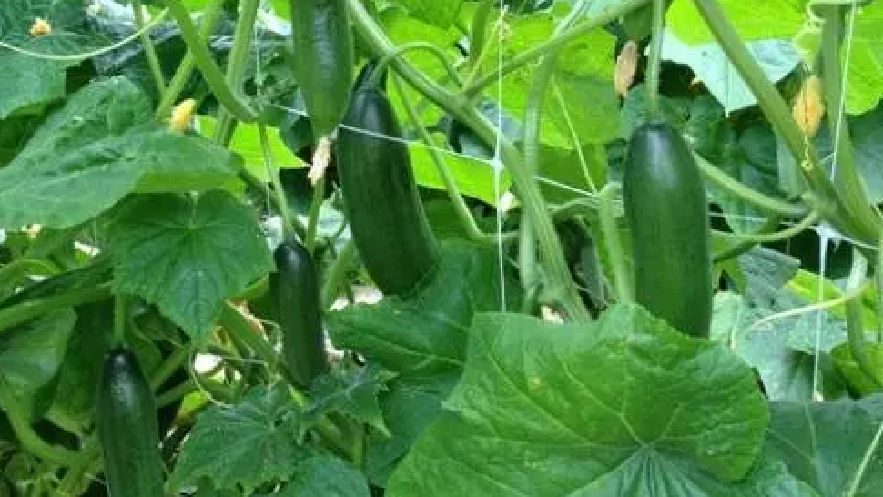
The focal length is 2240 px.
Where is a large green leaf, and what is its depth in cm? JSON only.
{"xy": [91, 162], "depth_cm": 144.0}
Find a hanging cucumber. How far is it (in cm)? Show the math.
Location: (669, 228)
Endpoints: (652, 124), (685, 332)
Span in the image = sqrt((685 - 652)**2 + (332 - 124)**2) = 211 px
True span ~ 13.3 cm
Depth = focal length * true span / span in the image = 2240 * 13.3 / 211 = 141.2 cm
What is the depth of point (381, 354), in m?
1.533
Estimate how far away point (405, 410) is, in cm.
152.3
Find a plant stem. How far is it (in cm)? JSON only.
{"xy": [767, 95], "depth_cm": 144.7}
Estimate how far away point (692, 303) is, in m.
1.406
